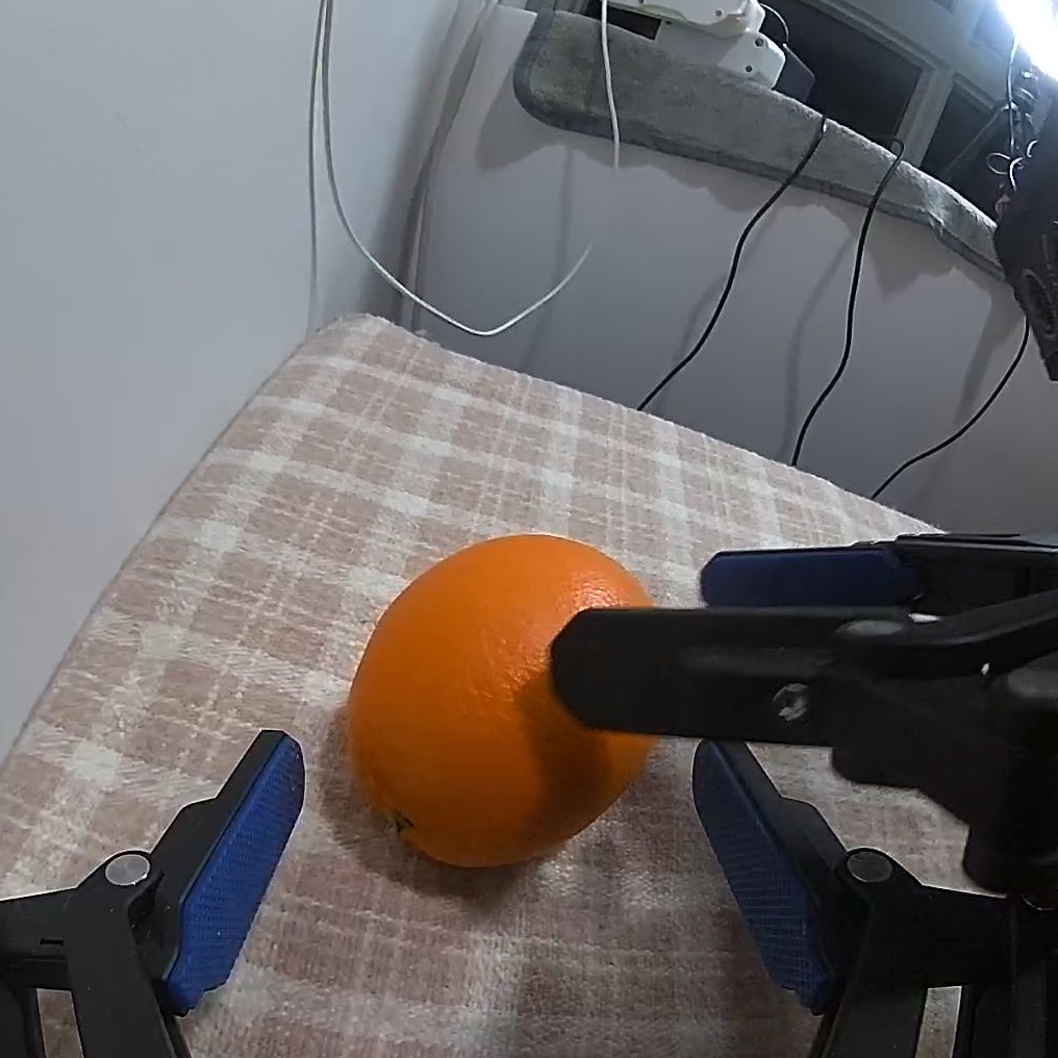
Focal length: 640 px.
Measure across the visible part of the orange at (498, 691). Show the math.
True span ≈ 6.4 cm
Endpoints: (492, 539), (507, 865)
Apparent span = sqrt((507 - 492)^2 + (865 - 539)^2) = 326 px
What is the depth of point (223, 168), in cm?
14.2
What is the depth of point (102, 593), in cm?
15.1
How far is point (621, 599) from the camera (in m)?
0.121
